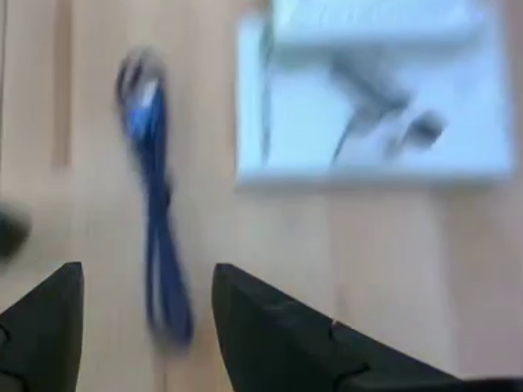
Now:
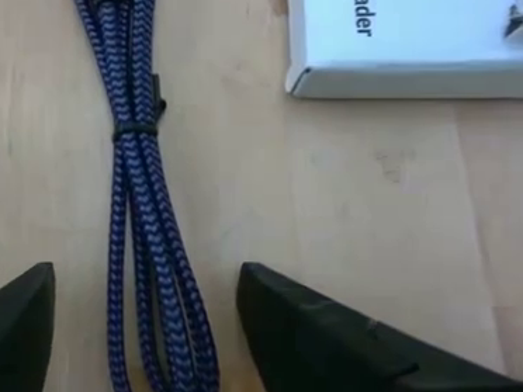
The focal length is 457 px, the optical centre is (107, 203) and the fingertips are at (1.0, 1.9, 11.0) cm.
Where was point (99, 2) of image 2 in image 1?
[138, 147]
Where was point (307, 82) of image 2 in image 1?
[241, 181]
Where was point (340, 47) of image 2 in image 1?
[255, 163]
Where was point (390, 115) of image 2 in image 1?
[289, 192]
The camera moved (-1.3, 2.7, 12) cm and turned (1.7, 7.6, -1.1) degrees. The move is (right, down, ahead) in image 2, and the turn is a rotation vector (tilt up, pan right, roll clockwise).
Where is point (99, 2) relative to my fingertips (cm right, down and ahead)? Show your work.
Same point in image 1: (138, 147)
Lens distortion: small
Without the rotation = (138, 147) rotated by (-1.7, -7.6, 1.1) degrees = (78, 161)
Parallax in y = 161 - 2 = 159 px
Pixels from centre = 161 - 203 = -42 px
Depth = (focal length × move down - pixels from centre × move ahead) / parallax = (457 × 2.7 - (-42) × 12) / 159 = (1233.9 - (-504)) / 159 = 1737.9 / 159 = 10.9 cm
Right of the camera = (x - centre x) × depth / focal length = (99 - 107) × 10.9 / 457 = -0.2 cm
Down from the camera = (y - centre y) × depth / focal length = (2 - 203) × 10.9 / 457 = -4.8 cm
From the fingertips = (right, down, depth) - fingertips = (-0.2, -4.8, 10.9) - (1.0, 1.9, 11.0) = (-1.2, -6.7, -0.1) cm
Would closing now pinch that exact spot? no
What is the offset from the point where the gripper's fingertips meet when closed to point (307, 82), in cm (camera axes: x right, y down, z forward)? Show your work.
Same point in image 1: (241, 181)
Lens distortion: small
Without the rotation = (241, 181) rotated by (-1.7, -7.6, 1.1) degrees = (177, 197)
Parallax in x = 177 - 307 = -130 px
Pixels from centre = 177 - 107 = 70 px
Depth = (focal length × move right - pixels from centre × move ahead) / parallax = (457 × (-1.3) - 70 × 12) / (-130) = (-594.1 - 840) / (-130) = -1434.1 / (-130) = 11.0 cm
Right of the camera = (x - centre x) × depth / focal length = (307 - 107) × 11.0 / 457 = 4.8 cm
Down from the camera = (y - centre y) × depth / focal length = (82 - 203) × 11.0 / 457 = -2.9 cm
From the fingertips = (right, down, depth) - fingertips = (4.8, -2.9, 11.0) - (1.0, 1.9, 11.0) = (3.8, -4.8, 0.0) cm
Would closing now pinch that exact spot? no
